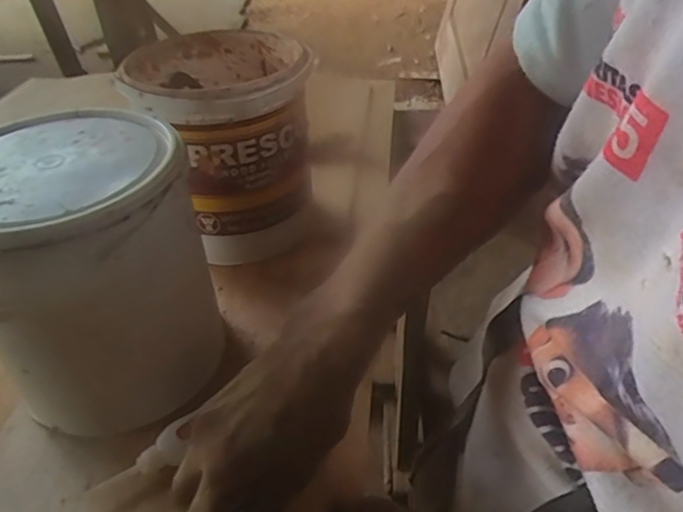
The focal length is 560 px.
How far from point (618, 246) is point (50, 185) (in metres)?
0.33

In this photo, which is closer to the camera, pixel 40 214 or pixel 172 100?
pixel 40 214

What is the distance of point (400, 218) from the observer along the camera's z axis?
13.67 inches

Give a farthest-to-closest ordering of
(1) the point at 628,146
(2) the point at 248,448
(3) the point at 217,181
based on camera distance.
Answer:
1. (3) the point at 217,181
2. (2) the point at 248,448
3. (1) the point at 628,146

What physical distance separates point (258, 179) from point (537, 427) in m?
0.34

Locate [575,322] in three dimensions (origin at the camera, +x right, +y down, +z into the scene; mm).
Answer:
(118, 33, 287)

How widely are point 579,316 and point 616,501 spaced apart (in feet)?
0.29

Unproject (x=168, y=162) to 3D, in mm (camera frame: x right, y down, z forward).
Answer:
(-114, -61, 364)

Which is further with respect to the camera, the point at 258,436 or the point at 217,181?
the point at 217,181

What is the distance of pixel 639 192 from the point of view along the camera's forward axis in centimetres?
22.1

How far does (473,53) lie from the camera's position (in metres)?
2.00

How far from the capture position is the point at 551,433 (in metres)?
0.32

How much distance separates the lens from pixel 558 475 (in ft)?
1.04

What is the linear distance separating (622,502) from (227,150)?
0.40 meters

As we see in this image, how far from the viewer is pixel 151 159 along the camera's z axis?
36.9cm

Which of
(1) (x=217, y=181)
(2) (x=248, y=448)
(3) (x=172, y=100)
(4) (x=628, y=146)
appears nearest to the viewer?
(4) (x=628, y=146)

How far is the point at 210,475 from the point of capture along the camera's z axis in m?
0.30

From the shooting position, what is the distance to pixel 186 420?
1.369 feet

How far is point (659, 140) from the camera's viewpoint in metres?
0.20

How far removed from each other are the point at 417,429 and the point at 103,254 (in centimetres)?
100.3

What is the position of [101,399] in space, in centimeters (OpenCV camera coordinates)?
(-17.6, 10.6, 40.5)

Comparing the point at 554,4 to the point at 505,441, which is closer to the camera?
the point at 554,4

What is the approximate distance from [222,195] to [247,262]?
0.282 feet
